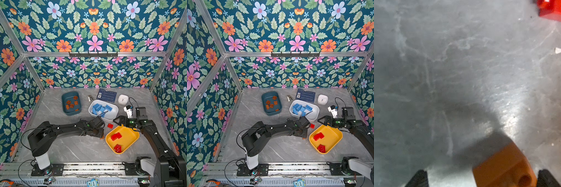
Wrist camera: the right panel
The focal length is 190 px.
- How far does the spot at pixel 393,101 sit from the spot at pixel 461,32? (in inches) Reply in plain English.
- It's about 2.0 inches.
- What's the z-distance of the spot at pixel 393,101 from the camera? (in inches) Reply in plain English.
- 4.2 inches or so.
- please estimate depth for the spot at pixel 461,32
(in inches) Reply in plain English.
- Roughly 4.1 inches.
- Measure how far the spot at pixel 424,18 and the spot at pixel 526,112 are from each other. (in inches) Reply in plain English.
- ~3.2 inches
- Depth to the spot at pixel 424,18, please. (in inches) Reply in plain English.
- Approximately 3.9 inches.
